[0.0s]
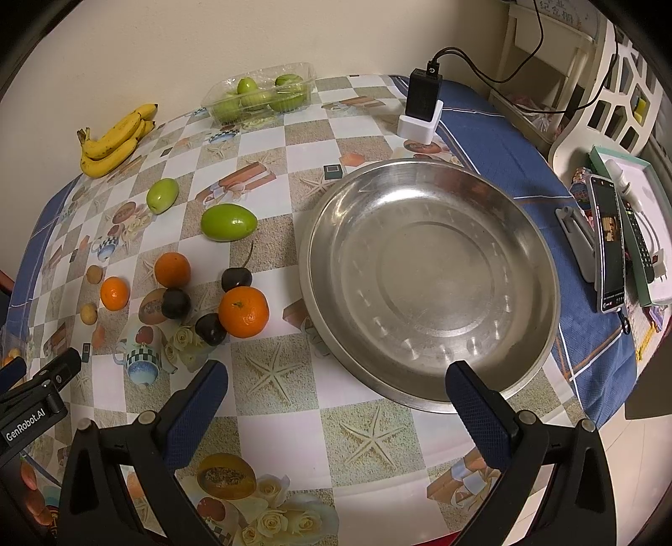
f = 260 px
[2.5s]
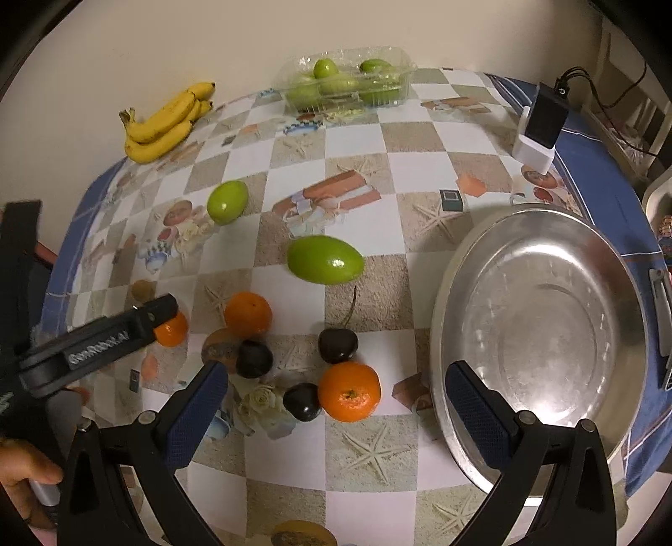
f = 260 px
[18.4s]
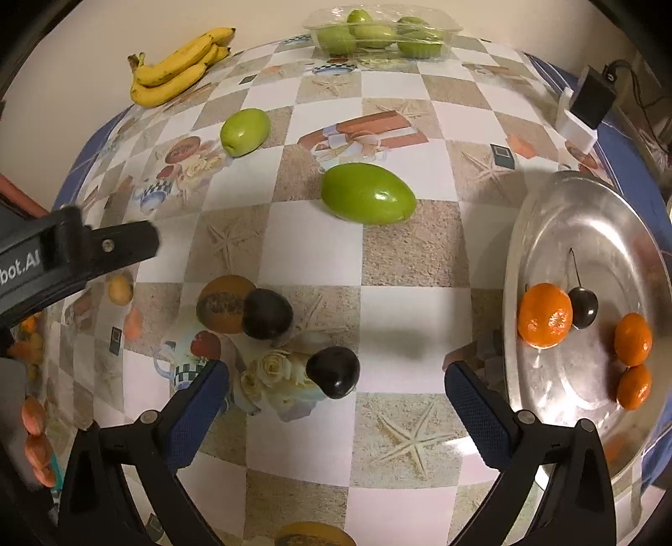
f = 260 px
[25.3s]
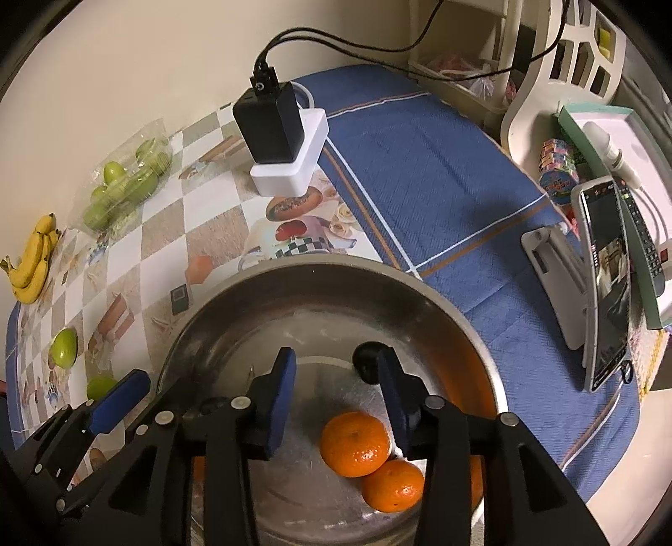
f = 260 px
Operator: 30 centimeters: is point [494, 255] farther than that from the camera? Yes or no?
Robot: no
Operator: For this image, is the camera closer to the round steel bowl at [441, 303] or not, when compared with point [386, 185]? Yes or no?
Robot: yes
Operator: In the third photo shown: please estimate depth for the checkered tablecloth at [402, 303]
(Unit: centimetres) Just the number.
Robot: 14.5
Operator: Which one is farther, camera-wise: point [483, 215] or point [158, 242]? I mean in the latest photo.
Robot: point [158, 242]
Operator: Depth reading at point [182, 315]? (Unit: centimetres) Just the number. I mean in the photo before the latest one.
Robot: 16.6
